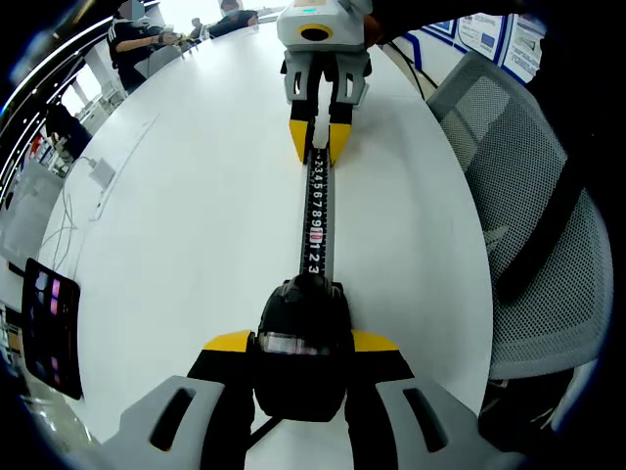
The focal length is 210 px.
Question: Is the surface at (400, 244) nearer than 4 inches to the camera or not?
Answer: no

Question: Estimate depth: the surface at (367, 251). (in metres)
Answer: Around 0.182 metres.

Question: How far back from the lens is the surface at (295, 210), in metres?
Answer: 0.201 metres, roughly.

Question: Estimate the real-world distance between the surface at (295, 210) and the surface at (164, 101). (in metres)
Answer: ~0.563 metres

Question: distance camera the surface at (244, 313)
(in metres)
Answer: The surface at (244, 313) sits about 0.166 metres away.

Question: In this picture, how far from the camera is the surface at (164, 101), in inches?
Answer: 15.2 inches, roughly.

